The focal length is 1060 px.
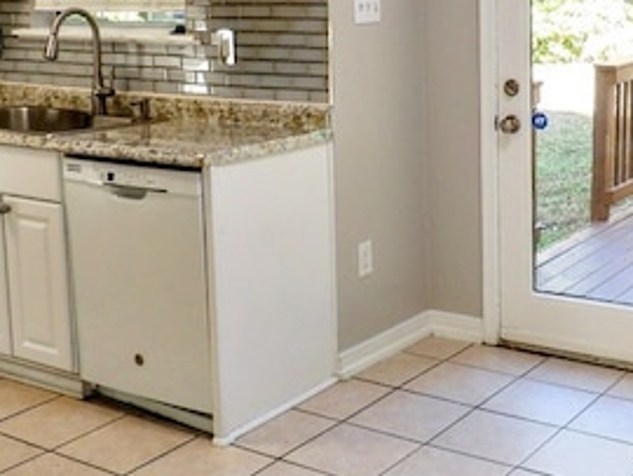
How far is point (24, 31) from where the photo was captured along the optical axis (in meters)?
4.52

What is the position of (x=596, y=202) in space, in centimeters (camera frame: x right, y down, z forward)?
(101, -12, 374)

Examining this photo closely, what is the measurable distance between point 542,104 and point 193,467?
1707 mm

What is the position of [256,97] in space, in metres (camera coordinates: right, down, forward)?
(-0.21, -0.50, 3.76)

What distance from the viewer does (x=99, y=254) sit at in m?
3.50

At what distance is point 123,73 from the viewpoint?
13.7 feet

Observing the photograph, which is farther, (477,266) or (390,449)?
(477,266)

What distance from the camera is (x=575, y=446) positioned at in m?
3.17

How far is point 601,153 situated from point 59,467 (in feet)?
6.63

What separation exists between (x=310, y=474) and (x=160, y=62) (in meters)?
1.73

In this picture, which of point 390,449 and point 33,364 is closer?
point 390,449

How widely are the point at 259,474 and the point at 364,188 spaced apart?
1104 millimetres

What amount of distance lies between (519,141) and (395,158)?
0.46 metres

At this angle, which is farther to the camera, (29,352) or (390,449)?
(29,352)

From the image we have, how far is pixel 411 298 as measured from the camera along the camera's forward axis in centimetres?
409

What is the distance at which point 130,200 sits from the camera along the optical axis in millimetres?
3360

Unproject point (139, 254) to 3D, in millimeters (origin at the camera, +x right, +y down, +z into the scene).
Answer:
(-540, 44, 3384)

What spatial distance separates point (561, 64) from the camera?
3665mm

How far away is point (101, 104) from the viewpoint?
4129 mm

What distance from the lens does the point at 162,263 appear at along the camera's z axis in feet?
10.9

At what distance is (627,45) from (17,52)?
2.56 meters
